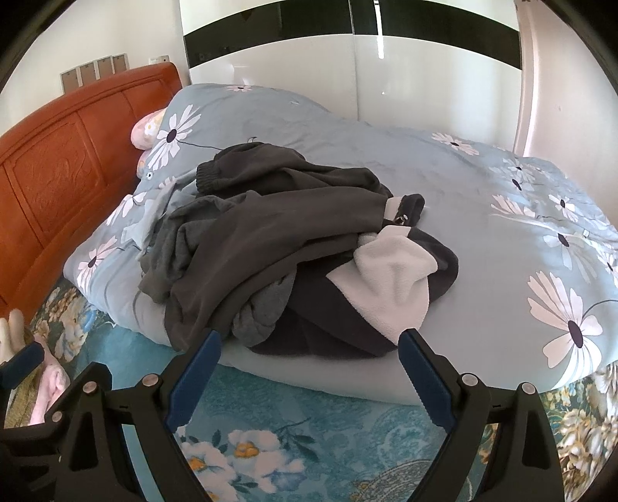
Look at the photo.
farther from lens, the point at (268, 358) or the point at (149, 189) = point at (149, 189)
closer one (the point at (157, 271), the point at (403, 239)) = point at (403, 239)
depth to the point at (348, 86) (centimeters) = 101.9
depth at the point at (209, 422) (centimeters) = 22.8
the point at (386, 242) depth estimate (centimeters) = 23.6
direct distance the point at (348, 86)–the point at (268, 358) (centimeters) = 133.7
